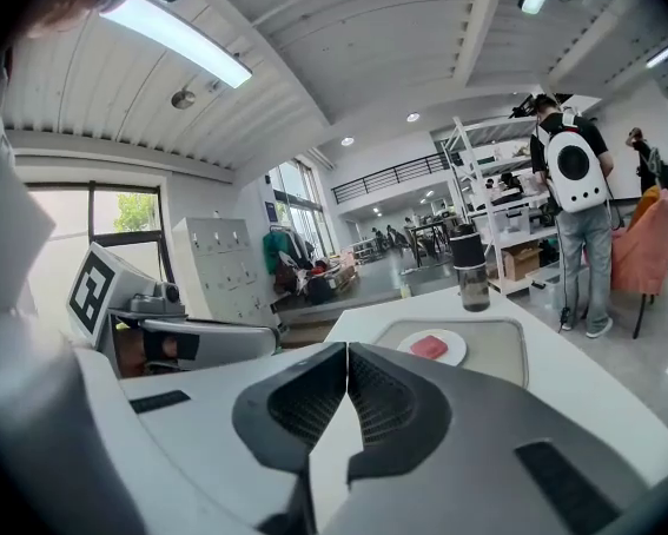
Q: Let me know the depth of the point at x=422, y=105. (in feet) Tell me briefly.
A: About 5.3 feet.
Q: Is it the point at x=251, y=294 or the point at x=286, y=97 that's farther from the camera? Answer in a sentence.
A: The point at x=251, y=294 is the more distant one.
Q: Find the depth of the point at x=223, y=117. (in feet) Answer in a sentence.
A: The camera is 4.8 feet from the point at x=223, y=117.
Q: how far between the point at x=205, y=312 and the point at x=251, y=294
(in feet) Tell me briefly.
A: Around 2.0 feet.
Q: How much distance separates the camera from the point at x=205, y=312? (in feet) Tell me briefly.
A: 5.4 feet.
